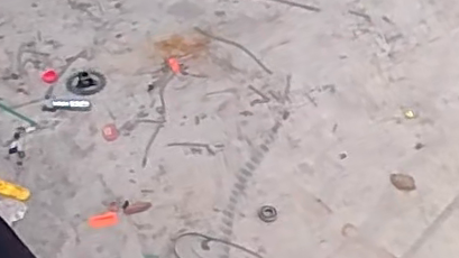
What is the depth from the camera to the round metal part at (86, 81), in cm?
140.9
